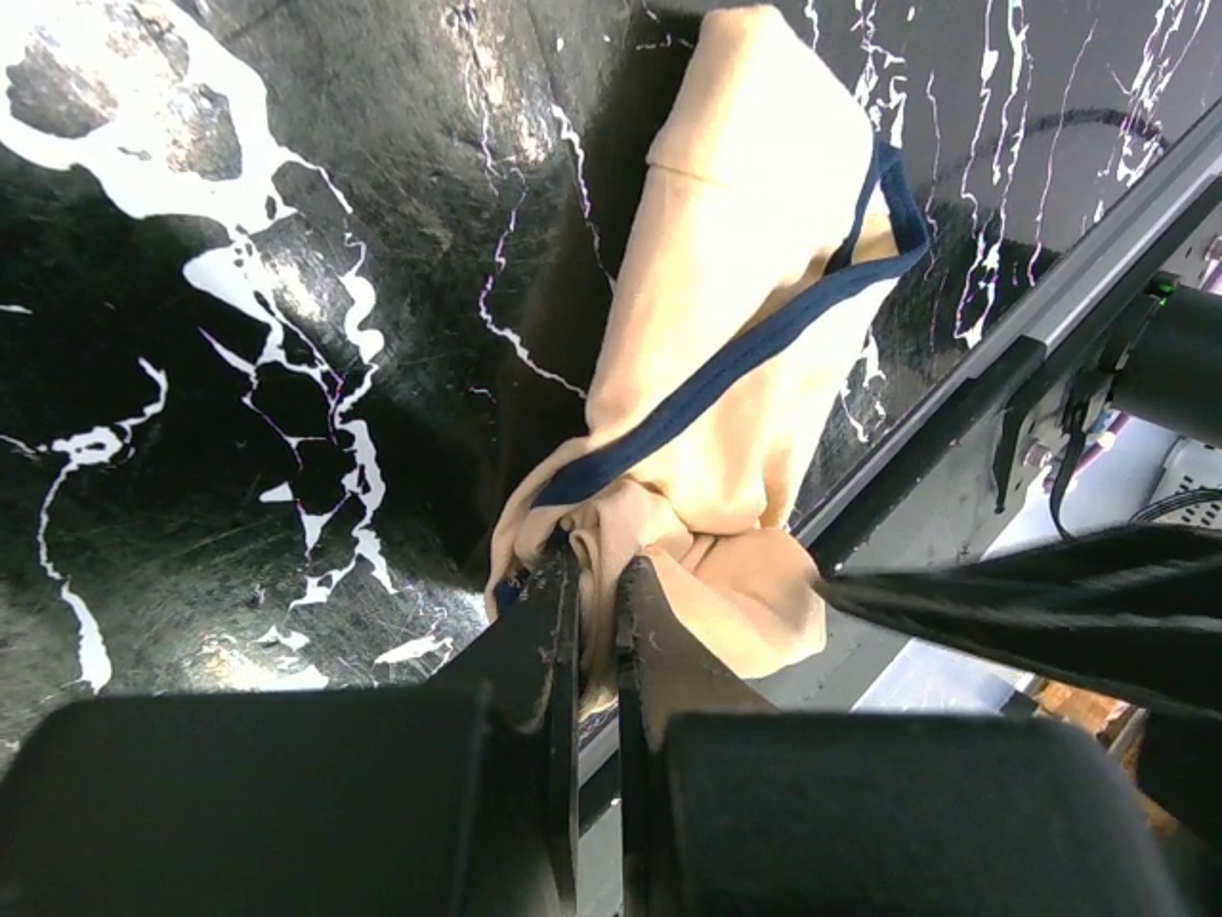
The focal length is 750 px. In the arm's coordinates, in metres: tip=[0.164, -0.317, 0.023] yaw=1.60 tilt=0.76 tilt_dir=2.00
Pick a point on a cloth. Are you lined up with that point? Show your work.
Cloth: at (778, 214)
Spot straight below the gripper: (560, 527)
Error right in the picture ≈ 0.043 m
Error up in the picture ≈ 0.061 m
Picture right, in the arm's axes = (cos(yaw), sin(yaw)) = (cos(1.60), sin(1.60)) = (-0.029, 1.000)
Picture up, in the arm's axes = (-sin(yaw), cos(yaw)) = (-1.000, -0.029)
Move = error right × picture right + error up × picture up = 0.043 × (-0.029, 1.000) + 0.061 × (-1.000, -0.029) = (-0.062, 0.041) m
Goal = tip + move = (0.164, -0.317) + (-0.062, 0.041) = (0.102, -0.276) m
Length of the move = √((-0.062)² + 0.041²) = 0.074 m
Lined up (within 0.02 m)? 0.074 ≥ 0.02, so no
